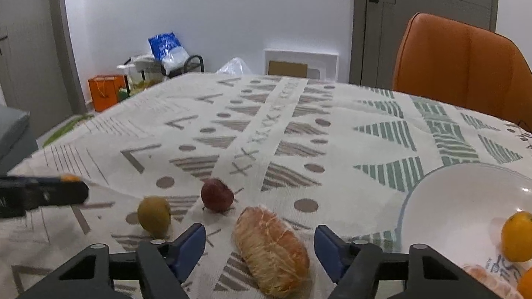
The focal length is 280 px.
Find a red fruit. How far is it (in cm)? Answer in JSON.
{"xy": [217, 195], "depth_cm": 19.8}
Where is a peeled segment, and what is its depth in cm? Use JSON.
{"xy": [272, 261], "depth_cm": 15.0}
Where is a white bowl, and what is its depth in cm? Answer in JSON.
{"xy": [447, 191], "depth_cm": 16.7}
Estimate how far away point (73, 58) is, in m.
2.005
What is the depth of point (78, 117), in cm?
225.1
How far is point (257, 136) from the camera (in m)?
0.289
